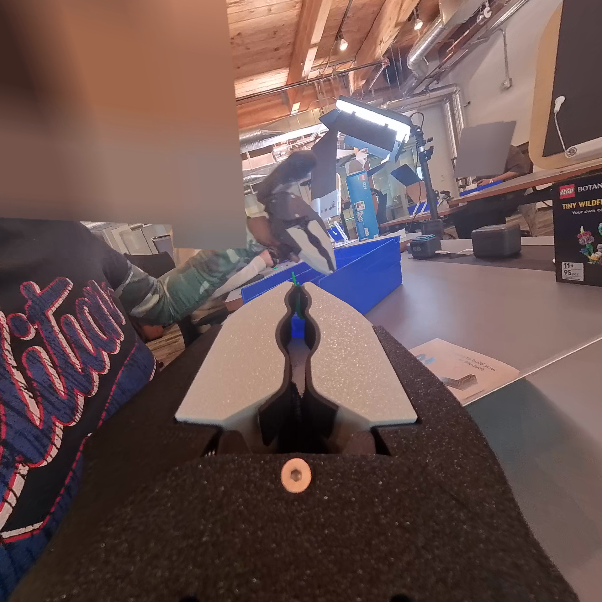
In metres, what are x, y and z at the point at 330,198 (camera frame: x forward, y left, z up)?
(1.343, -0.154, 0.546)

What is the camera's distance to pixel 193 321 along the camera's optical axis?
1.030 meters

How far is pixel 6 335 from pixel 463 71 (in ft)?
22.452

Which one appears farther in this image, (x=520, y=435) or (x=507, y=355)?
(x=507, y=355)

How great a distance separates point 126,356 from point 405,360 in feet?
0.924

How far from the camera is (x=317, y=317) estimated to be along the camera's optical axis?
100mm

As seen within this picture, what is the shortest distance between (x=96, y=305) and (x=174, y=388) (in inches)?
10.08

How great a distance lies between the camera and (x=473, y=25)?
10.610ft

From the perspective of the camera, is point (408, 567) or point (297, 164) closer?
point (408, 567)

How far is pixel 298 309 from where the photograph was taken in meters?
0.132

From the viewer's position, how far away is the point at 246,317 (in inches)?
3.92

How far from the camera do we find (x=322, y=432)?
0.246ft

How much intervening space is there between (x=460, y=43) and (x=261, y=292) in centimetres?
525.4

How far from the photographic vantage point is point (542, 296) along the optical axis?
33.0cm

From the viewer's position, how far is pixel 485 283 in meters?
0.423

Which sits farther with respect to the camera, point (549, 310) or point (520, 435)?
point (549, 310)

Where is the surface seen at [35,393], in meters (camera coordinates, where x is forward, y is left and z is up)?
(0.171, 0.180, -0.062)

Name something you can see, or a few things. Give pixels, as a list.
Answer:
- thin green stem (298,306)
